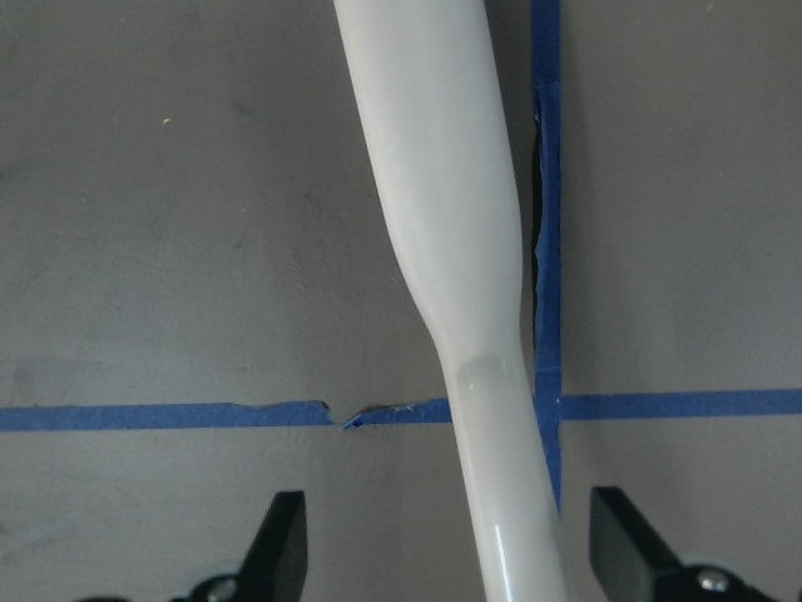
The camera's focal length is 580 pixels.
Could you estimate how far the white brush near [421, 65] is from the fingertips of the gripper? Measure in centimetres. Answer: 12.0 cm.
